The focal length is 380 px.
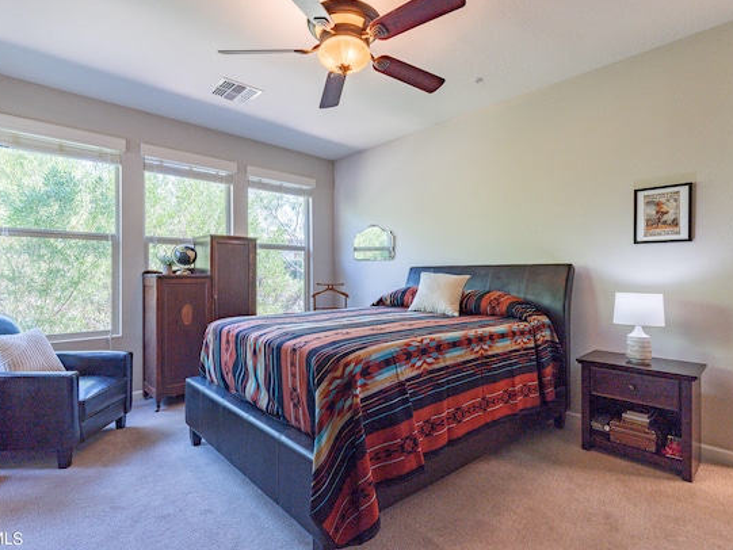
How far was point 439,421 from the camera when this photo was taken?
2.04m

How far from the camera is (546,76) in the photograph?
10.5ft

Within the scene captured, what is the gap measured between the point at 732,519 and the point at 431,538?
1517 millimetres

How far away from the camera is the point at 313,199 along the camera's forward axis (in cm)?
534

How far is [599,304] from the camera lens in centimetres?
308

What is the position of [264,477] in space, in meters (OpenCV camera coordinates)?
(-0.52, 1.03, 1.94)

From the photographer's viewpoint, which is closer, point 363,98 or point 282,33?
point 282,33

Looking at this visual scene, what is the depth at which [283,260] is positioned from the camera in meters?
5.01

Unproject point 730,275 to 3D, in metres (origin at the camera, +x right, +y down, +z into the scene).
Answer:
(2.35, 0.00, 2.53)

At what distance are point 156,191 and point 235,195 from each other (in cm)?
84

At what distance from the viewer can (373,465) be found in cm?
169

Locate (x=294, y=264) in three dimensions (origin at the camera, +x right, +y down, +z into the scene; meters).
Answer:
(-0.97, -0.14, 5.15)

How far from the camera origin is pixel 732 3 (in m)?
2.35

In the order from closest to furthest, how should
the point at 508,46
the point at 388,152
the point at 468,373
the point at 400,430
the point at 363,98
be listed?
the point at 400,430 → the point at 468,373 → the point at 508,46 → the point at 363,98 → the point at 388,152

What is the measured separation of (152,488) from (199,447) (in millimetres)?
532

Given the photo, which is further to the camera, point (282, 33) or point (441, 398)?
point (282, 33)

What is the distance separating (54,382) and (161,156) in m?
2.42

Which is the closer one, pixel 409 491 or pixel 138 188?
pixel 409 491

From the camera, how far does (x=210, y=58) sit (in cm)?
286

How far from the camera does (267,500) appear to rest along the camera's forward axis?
2.08 metres

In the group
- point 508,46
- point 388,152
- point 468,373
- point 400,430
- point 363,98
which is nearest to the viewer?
point 400,430

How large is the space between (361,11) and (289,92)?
1599mm

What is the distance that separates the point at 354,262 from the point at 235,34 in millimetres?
3135
